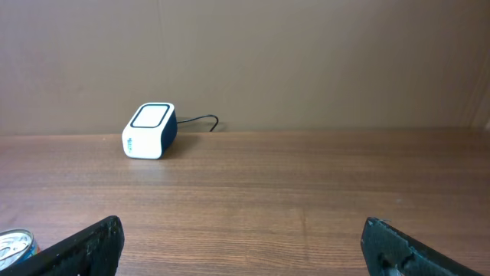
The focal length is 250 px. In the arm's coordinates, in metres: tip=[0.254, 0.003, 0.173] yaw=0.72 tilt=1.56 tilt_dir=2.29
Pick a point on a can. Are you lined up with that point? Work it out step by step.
Can: at (19, 248)
Where the gripper would land, going straight down: below the image
Error right in the image ≈ -0.270 m
Error up in the image ≈ 0.134 m
Image right, in the arm's axes = (cos(yaw), sin(yaw)) = (cos(0.72), sin(0.72)) = (0.752, 0.659)
Image up, in the arm's axes = (-sin(yaw), cos(yaw)) = (-0.659, 0.752)
Move = error right × image right + error up × image up = -0.270 × (0.752, 0.659) + 0.134 × (-0.659, 0.752) = (-0.291, -0.077) m
Target = tip + move = (0.254, 0.003) + (-0.291, -0.077) = (-0.037, -0.074) m
Length of the move = √((-0.291)² + (-0.077)²) = 0.301 m
Lined up (within 0.02 m)? 0.301 ≥ 0.02, so no
